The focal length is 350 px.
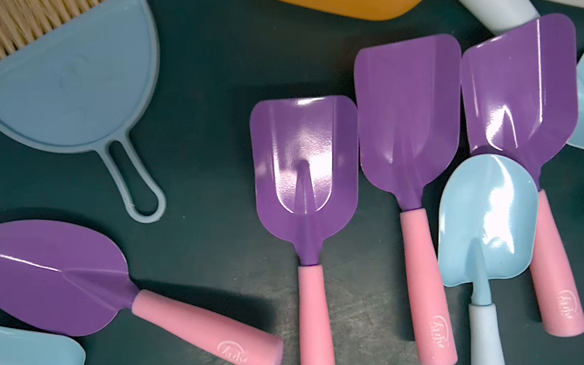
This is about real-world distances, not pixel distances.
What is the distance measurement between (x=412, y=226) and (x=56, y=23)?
0.25 metres

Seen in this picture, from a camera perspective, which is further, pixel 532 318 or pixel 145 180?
pixel 532 318

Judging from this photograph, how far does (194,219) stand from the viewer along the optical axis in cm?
23.8

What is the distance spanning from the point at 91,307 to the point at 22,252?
54mm

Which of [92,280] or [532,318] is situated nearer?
[92,280]

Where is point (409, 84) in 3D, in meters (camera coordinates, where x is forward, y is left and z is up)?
(0.225, -0.073, 0.055)

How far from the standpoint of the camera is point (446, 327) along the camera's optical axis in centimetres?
22.7

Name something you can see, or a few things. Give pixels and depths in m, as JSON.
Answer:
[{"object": "light blue dustpan", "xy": [66, 86], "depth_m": 0.222}]

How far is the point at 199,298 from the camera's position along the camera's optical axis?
0.24 m

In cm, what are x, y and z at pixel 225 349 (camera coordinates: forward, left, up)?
(21.1, 4.2, -9.9)

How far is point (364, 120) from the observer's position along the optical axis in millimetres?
224

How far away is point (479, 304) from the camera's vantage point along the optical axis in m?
0.25

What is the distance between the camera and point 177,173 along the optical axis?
236mm

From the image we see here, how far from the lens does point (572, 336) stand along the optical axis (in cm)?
24.1

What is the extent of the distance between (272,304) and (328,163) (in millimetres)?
102

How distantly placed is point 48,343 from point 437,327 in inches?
10.32

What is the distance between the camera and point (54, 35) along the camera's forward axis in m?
0.22
